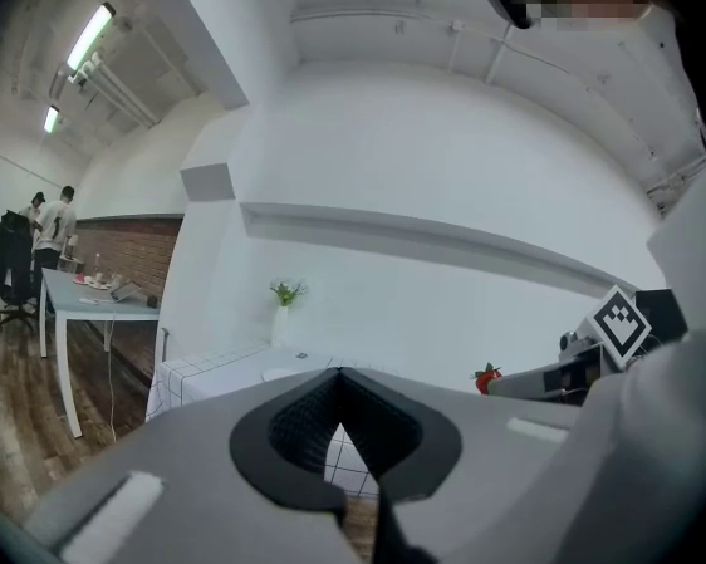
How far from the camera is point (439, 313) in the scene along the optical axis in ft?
3.149

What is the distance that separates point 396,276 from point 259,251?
2.642 ft

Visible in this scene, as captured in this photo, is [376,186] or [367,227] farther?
[367,227]

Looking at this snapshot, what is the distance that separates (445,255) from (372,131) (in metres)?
0.859

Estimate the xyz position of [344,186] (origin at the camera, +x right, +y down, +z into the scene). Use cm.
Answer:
(-3.9, -49.2, 91.3)

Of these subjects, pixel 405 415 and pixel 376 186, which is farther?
pixel 376 186

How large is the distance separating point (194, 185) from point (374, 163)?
108.7cm

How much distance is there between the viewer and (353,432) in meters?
0.091

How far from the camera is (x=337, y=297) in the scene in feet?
3.256

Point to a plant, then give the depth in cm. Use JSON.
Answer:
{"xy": [285, 295], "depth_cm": 87.5}

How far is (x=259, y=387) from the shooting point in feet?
0.258

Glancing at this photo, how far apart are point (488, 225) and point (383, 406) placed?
1100mm

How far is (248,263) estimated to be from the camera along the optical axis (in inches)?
41.05

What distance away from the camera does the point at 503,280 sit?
0.972 meters

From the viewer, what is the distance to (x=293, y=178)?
0.936 metres

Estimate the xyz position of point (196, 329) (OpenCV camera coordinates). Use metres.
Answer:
(-0.814, 0.254, 0.800)

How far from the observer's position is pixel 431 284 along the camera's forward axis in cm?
98.4

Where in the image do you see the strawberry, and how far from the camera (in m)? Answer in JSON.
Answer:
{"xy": [488, 377], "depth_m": 0.180}
